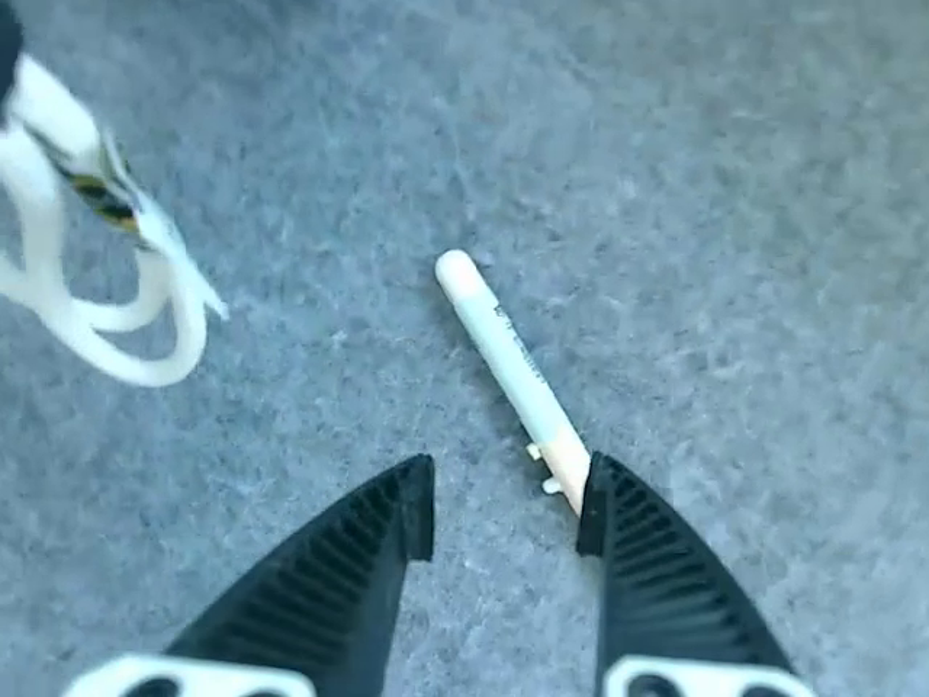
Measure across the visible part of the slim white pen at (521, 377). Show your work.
Real span ≈ 1.2 cm
Endpoints: (502, 388), (538, 368)
Apparent span = sqrt((538 - 502)^2 + (388 - 368)^2) = 41 px
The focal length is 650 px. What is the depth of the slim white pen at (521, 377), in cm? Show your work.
Distance from the camera = focal length * real span / apparent span = 650 * 1.2 / 41 = 19.0 cm
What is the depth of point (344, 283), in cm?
19.9
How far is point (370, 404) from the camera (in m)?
0.199
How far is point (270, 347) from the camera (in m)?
0.197
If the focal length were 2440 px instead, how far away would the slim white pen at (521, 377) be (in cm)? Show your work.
Distance from the camera = focal length * real span / apparent span = 2440 * 1.2 / 41 = 71.4 cm
